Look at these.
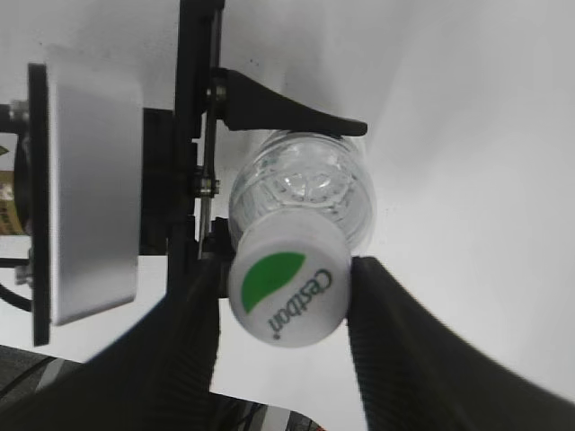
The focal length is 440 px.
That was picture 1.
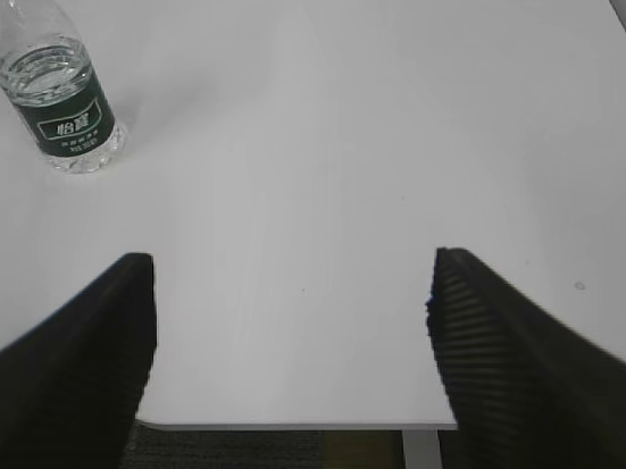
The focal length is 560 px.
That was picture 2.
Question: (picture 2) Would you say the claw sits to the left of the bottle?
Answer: Nope.

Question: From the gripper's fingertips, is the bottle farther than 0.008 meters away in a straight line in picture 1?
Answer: Yep.

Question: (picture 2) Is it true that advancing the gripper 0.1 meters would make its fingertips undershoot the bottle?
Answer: Yep.

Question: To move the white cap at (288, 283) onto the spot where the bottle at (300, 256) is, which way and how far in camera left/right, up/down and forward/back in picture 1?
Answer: Right 0.003 meters, up 0.007 meters, back 0.002 meters.

